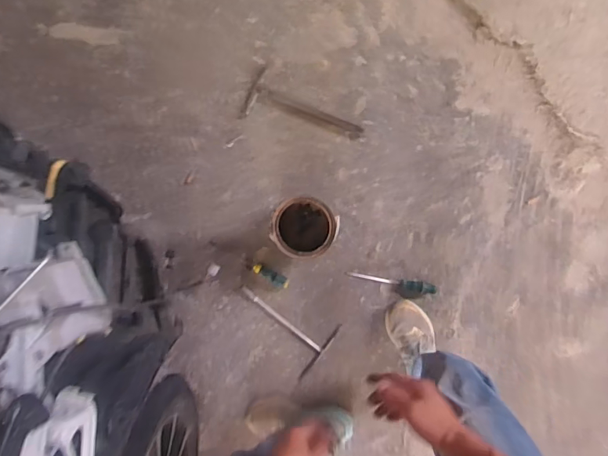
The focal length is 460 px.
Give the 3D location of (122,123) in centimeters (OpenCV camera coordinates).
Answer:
(-50.6, -29.1, 127.4)

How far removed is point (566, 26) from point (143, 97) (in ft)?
3.753

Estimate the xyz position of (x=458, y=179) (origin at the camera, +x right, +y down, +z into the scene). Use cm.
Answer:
(42.0, -13.2, 124.6)

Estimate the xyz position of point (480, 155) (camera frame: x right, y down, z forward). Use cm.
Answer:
(47.6, -19.7, 123.9)

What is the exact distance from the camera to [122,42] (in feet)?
4.163

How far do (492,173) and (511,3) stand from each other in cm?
44.7

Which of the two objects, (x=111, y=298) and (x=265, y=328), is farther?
(x=265, y=328)

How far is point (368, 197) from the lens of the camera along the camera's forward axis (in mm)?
1280

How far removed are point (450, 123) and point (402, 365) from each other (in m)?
0.661

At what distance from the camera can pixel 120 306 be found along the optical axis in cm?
114.7

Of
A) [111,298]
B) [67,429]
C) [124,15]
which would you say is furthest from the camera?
[124,15]

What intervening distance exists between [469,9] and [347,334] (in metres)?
0.939

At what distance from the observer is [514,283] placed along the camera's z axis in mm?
1268

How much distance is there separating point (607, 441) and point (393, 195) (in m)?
0.923

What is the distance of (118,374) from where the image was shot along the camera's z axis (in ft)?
2.837

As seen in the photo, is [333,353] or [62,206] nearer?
[62,206]

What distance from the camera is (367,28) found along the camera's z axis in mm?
1262

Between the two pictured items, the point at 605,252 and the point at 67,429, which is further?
the point at 605,252

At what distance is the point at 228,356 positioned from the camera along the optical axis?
1318 mm

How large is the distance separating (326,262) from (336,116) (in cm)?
40.4

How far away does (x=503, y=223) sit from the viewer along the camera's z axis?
124.9cm

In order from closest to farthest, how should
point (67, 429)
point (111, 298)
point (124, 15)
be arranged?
point (67, 429) < point (111, 298) < point (124, 15)

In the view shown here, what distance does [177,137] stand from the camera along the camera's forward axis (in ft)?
4.177
